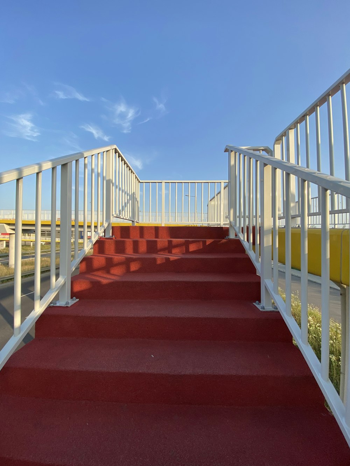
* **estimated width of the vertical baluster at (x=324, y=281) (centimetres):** 3
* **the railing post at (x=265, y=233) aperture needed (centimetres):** 8
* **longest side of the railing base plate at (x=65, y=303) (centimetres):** 22
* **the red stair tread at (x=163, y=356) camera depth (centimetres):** 162
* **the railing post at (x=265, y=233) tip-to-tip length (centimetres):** 106
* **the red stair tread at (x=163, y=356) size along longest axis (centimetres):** 177
